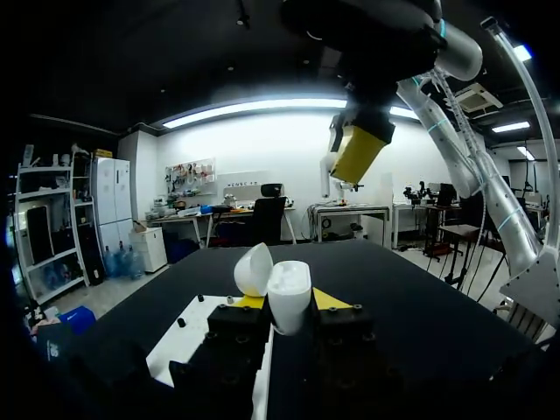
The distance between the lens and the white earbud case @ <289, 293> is 0.095 m.
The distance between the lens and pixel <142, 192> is 2.603 m.
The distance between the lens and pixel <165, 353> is 0.146 m.
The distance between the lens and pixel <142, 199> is 2.601 m.
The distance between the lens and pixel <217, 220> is 2.632 m.
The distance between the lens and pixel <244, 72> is 2.221 m.
